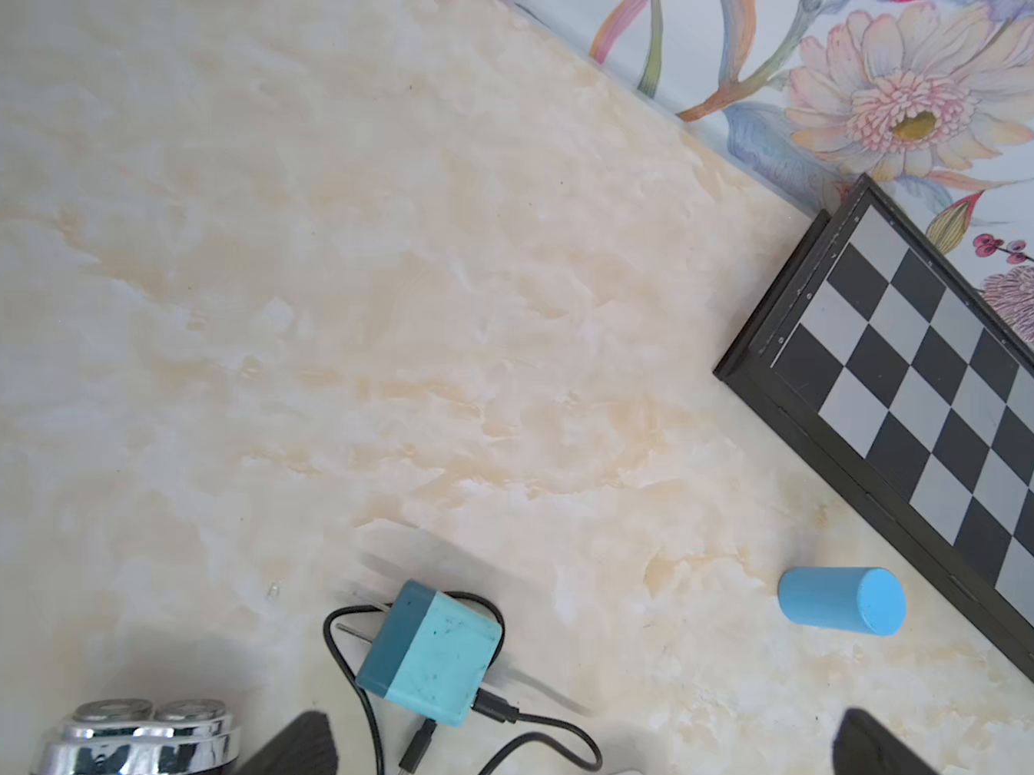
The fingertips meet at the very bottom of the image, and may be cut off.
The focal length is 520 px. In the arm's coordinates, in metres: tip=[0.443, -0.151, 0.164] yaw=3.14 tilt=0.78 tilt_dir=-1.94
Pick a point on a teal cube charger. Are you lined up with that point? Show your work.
Teal cube charger: at (431, 661)
Going straight down, the gripper lands at: (485, 658)
Offset right in the picture ≈ -0.021 m
Offset up in the picture ≈ 0.000 m
Picture right, in the arm's axes = (cos(yaw), sin(yaw)) = (cos(3.14), sin(3.14)) = (-1.000, 0.002)
Picture up, in the arm's axes = (-sin(yaw), cos(yaw)) = (-0.002, -1.000)
Move = offset right × picture right + offset up × picture up = -0.021 × (-1.000, 0.002) + 0.000 × (-0.002, -1.000) = (0.021, 0.000) m
Goal = tip + move = (0.443, -0.151) + (0.021, 0.000) = (0.464, -0.151) m
Distance to move = √(0.021² + 0.000²) = 0.021 m
Lined up (within 0.02 m)? 0.021 ≥ 0.02, so no
